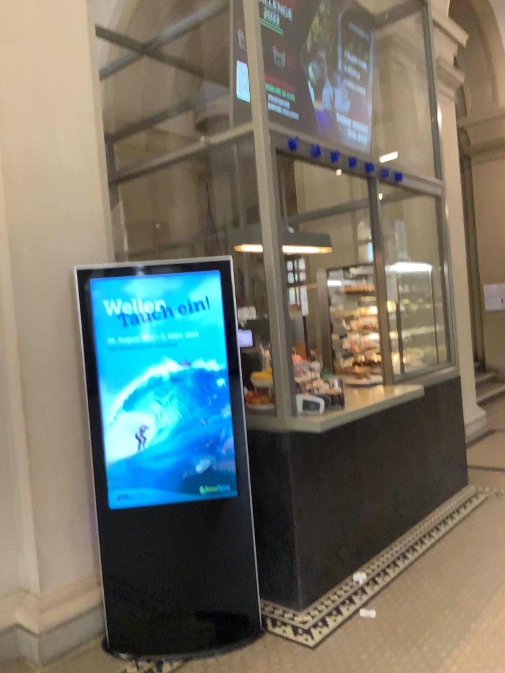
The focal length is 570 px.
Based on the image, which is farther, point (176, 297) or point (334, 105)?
point (334, 105)

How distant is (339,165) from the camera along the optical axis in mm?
3496

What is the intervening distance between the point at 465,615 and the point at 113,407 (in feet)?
6.43

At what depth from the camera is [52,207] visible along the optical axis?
2822 millimetres

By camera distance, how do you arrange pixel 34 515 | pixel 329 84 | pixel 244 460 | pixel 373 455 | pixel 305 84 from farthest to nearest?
pixel 329 84 > pixel 305 84 > pixel 373 455 > pixel 244 460 > pixel 34 515

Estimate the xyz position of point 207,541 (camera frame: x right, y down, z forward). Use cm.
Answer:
(-22, 101, 276)

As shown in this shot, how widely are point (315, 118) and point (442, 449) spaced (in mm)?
2687

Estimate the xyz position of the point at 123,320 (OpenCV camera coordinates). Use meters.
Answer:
(-0.63, -0.07, 2.73)

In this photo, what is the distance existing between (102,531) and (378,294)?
2.28 m

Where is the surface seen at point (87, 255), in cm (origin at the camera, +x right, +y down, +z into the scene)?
(-88, -42, 297)

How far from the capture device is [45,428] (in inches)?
109

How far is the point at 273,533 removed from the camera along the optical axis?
116 inches

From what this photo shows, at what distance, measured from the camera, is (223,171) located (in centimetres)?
385

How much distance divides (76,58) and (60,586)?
2695mm

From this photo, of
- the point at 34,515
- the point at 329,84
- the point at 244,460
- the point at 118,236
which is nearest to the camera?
the point at 34,515

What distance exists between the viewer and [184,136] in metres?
3.80

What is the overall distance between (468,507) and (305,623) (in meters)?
2.00

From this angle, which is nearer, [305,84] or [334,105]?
[305,84]

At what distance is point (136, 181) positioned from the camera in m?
3.90

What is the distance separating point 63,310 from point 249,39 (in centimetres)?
165

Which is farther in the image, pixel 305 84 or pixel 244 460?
pixel 305 84

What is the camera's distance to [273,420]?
2.94 m

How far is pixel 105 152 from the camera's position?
3.12 m
